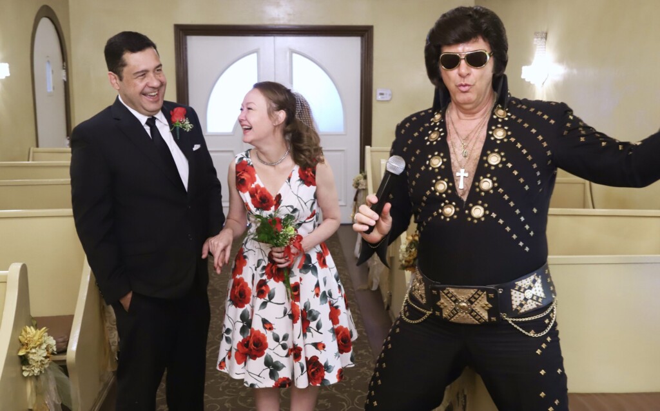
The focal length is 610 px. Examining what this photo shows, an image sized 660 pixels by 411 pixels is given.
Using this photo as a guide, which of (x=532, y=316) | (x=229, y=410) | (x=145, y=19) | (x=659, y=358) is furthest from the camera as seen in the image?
(x=145, y=19)

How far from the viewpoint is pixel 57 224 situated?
9.84 ft

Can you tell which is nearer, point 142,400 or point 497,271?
point 497,271

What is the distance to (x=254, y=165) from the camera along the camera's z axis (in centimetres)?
234

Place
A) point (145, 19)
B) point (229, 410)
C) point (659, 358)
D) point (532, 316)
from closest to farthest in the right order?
1. point (532, 316)
2. point (659, 358)
3. point (229, 410)
4. point (145, 19)

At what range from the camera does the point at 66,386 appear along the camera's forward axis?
2.38m

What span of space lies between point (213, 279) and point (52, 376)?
325cm

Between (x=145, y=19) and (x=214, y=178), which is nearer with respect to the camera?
(x=214, y=178)

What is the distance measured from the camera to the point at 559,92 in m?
5.67

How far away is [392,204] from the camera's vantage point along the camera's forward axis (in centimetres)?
182

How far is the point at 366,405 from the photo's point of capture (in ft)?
5.78

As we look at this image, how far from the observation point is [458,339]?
5.39ft

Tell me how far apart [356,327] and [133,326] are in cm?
229

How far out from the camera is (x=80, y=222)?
2.10 metres

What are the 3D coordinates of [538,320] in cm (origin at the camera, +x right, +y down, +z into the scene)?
(54, 30, 158)

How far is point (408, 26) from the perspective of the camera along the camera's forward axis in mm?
7848

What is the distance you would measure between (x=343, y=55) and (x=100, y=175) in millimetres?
6164

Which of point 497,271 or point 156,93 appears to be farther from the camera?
point 156,93

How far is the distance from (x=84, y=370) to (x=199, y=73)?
18.6 feet

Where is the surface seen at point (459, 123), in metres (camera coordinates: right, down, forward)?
(0.37, -0.23, 1.74)

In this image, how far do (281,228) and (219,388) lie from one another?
1.57 m

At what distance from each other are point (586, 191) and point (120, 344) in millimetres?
3472

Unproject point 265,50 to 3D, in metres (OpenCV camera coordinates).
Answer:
(-0.82, -1.99, 7.82)
